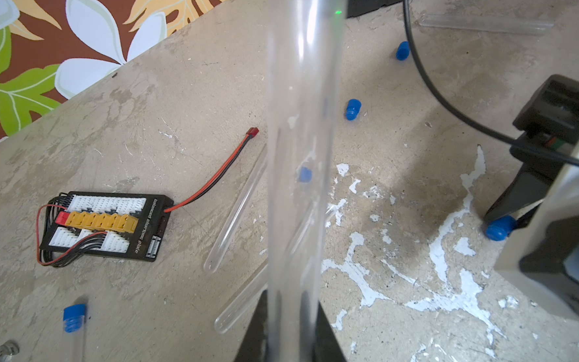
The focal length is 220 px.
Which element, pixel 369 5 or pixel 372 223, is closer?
pixel 372 223

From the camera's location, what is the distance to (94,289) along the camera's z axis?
0.234 meters

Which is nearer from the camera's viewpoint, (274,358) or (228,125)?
(274,358)

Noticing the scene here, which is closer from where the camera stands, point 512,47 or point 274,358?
point 274,358

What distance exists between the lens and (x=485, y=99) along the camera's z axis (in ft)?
0.845

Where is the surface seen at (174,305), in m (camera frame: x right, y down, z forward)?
(-0.113, 0.114, 0.216)

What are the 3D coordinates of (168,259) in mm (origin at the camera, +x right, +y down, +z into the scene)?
(-130, 78, 236)

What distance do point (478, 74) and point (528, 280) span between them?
27.0 centimetres

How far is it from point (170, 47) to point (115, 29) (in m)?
0.090

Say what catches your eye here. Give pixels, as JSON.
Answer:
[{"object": "clear test tube", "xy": [301, 138]}]

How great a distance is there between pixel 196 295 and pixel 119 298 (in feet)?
0.278

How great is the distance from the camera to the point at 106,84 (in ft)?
1.269

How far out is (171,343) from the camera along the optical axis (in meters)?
0.202

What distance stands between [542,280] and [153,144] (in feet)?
1.245

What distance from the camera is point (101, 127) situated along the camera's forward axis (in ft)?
1.117

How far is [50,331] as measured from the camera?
0.223m

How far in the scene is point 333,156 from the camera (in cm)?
25.7

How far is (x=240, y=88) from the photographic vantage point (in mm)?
329
